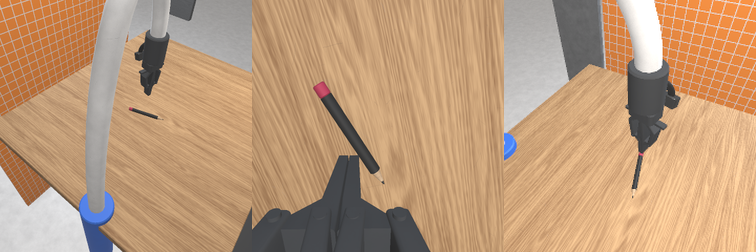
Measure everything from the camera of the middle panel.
1. For alignment with the marker, what lateral step should the arm take? Tell me briefly.
The TCP must translate sideways to align with the marker, by 0.9 centimeters left.
2. how far do the fingers have to go forward to get to the marker
Tell me briefly.
Along the gripper's pointing direction, the marker lies ahead of the fingertips by 8.1 centimeters.
